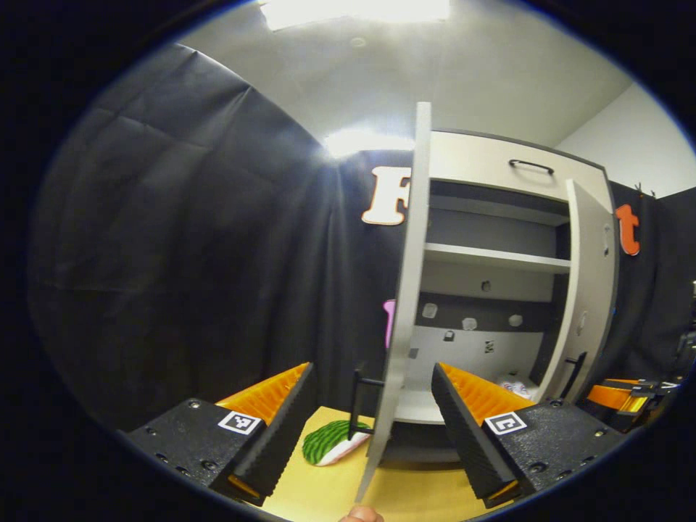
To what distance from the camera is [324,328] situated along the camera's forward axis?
3.041 feet

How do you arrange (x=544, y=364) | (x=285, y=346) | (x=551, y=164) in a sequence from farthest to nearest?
(x=285, y=346) > (x=544, y=364) > (x=551, y=164)

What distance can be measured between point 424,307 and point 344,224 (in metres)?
0.514

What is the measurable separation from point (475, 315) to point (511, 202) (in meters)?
0.396

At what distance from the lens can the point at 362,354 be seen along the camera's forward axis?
36.23 inches

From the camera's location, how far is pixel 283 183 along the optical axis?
2.341ft

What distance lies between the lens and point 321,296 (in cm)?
94.8

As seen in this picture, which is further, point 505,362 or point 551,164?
point 505,362

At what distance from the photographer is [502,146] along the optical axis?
0.377m

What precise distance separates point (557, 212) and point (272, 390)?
0.696m

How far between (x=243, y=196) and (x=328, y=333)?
675 mm

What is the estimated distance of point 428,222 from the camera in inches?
28.38

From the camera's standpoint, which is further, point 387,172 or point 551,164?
point 387,172

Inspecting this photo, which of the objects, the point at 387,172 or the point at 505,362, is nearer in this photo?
the point at 505,362

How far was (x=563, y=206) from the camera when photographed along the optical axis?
35.8 cm

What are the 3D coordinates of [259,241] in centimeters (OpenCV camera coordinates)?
(-27.5, -6.9, 67.6)

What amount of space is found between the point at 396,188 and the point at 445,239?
31.1cm

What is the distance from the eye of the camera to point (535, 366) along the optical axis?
0.511 metres

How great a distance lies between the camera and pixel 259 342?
2.319ft

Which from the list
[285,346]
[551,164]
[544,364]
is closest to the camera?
[551,164]

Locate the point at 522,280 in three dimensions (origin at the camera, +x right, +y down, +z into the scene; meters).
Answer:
(0.542, 0.071, 0.575)

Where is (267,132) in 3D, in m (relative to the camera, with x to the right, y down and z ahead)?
(-0.265, -0.449, 0.588)

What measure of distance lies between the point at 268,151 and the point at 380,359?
98.3cm
